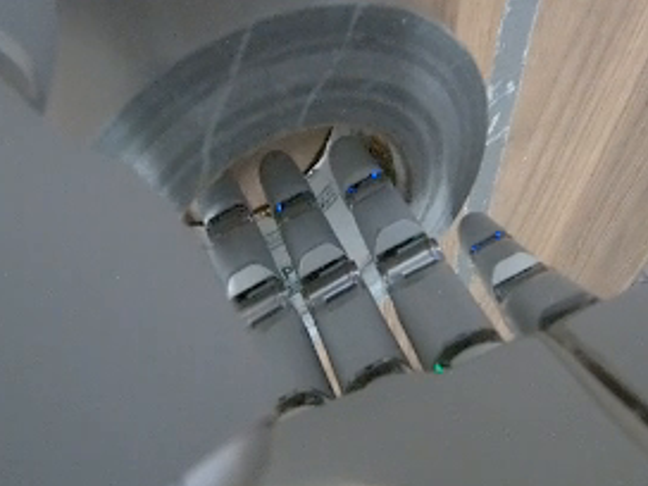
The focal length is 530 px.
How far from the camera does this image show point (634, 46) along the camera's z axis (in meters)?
0.261

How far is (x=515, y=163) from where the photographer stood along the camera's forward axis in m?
0.283

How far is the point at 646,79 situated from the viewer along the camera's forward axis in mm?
288

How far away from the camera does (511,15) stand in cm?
20.5

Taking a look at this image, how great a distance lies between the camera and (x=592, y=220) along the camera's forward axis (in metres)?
0.392

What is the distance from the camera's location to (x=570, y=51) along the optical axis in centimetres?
24.0

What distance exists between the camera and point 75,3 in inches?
4.68

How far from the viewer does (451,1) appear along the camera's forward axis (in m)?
0.187

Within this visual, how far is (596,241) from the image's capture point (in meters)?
0.425
